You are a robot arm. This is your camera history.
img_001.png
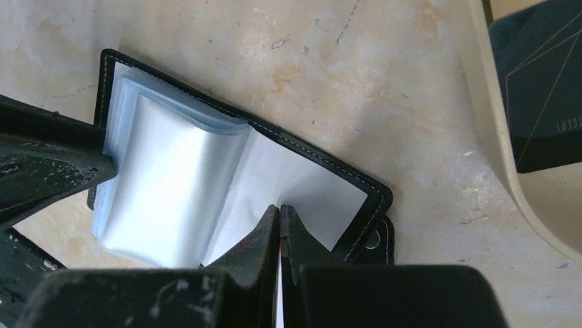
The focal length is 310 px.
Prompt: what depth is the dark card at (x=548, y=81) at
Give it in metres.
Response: 0.093 m

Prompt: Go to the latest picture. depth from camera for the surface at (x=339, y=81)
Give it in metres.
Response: 0.129 m

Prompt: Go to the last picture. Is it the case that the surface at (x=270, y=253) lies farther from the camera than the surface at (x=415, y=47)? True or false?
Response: False

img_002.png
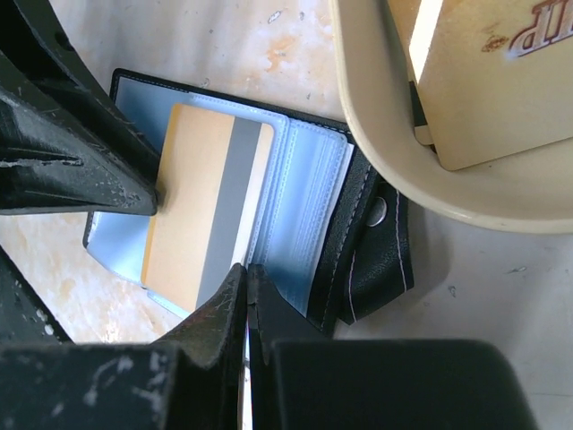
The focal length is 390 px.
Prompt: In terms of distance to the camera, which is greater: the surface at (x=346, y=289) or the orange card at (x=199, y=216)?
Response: The orange card at (x=199, y=216)

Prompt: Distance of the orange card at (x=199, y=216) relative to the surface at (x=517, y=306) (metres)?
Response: 0.114 m

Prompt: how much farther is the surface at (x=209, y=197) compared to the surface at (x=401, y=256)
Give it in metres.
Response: 0.036 m

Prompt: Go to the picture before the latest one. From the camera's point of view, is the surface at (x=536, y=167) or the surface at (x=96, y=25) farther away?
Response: The surface at (x=96, y=25)

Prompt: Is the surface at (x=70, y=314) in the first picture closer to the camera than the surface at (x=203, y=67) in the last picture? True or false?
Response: True

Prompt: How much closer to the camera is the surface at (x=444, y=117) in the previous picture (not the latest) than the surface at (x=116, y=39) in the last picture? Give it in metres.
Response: 0.094 m

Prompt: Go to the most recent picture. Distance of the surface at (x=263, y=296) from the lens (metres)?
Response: 0.106 m

